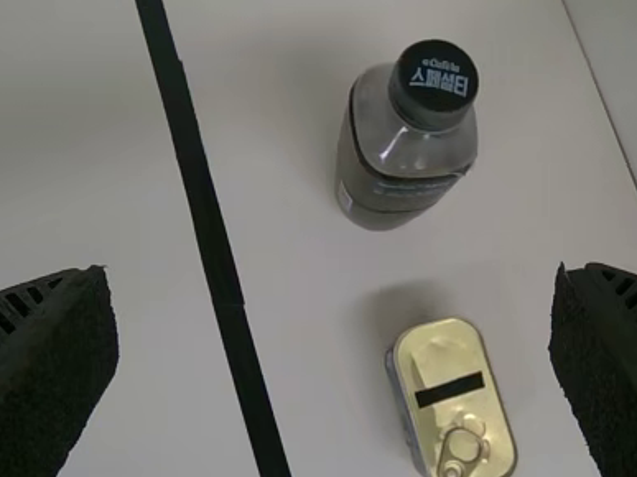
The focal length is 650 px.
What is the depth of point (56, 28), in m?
0.441
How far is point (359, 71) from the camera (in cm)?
47.1
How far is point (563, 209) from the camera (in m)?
0.473
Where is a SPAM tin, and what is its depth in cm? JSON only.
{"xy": [453, 416], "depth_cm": 37.9}
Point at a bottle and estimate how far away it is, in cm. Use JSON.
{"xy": [404, 152], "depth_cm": 32.2}
